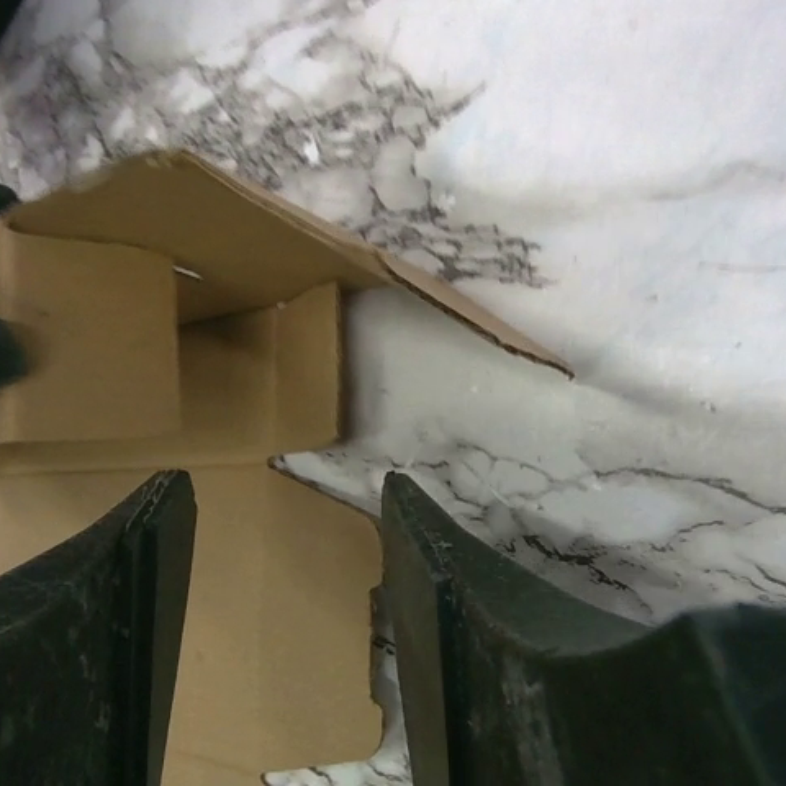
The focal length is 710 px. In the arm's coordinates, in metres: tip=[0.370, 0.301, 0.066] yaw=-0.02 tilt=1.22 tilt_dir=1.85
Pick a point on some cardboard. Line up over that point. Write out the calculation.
Cardboard: at (169, 285)
Going straight down, the gripper lands at: (406, 503)
Offset right in the picture ≈ -0.032 m
Offset up in the picture ≈ 0.051 m
Picture right, in the arm's axes = (cos(yaw), sin(yaw)) = (cos(-0.02), sin(-0.02)) = (1.000, -0.020)
Picture up, in the arm's axes = (-sin(yaw), cos(yaw)) = (0.020, 1.000)
Move = offset right * picture right + offset up * picture up = -0.032 * (1.000, -0.020) + 0.051 * (0.020, 1.000) = (-0.031, 0.052) m
Goal = tip + move = (0.370, 0.301) + (-0.031, 0.052) = (0.339, 0.353) m
Distance to move = sqrt((-0.031)^2 + 0.052^2) = 0.061 m
Already lined up (within 0.02 m)? 0.061 >= 0.02, so no
